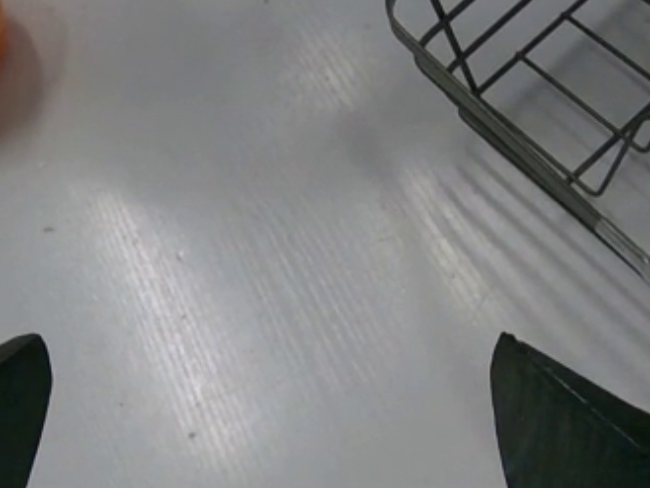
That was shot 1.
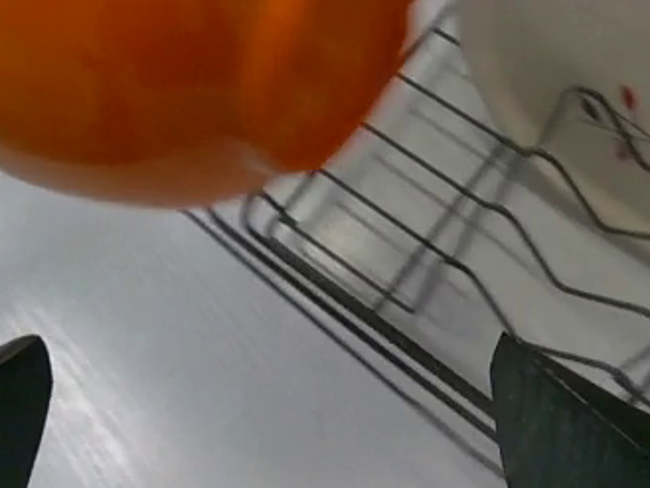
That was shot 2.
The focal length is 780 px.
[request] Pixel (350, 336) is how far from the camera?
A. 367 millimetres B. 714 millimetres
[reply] A.
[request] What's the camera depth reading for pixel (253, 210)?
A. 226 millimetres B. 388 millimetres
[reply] B.
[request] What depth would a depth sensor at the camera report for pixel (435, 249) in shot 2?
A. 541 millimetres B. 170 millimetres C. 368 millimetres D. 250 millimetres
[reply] C.
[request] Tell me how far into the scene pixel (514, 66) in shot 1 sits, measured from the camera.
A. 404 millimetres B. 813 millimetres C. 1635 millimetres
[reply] A.
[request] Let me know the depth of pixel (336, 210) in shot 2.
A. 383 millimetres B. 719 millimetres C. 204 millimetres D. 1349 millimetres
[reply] A.
